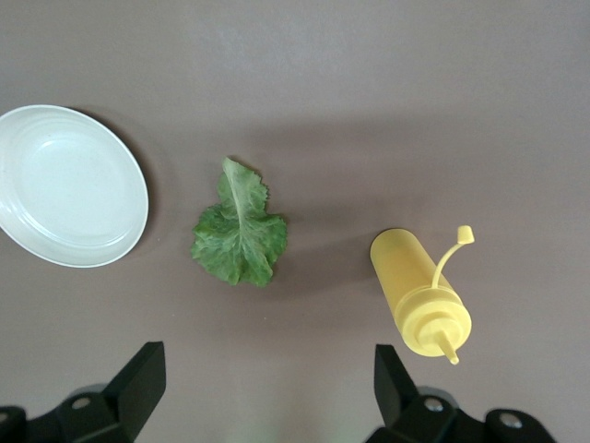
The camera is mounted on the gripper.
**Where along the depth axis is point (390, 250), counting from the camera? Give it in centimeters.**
41.1cm

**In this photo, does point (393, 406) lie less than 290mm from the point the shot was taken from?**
yep

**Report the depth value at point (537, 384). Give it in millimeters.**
548mm

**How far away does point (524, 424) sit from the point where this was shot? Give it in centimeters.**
9.3cm

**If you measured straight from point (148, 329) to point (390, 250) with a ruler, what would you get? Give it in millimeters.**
365mm

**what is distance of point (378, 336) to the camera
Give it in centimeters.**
52.0cm

